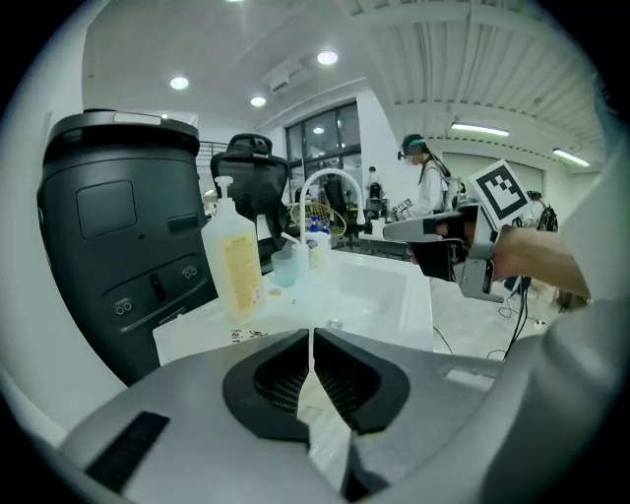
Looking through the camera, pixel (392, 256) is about 3.5 ft away.
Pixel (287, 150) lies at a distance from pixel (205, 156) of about 11.0 ft.
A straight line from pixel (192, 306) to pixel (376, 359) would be 1.9 ft long.
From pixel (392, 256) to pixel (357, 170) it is 14.2 ft.
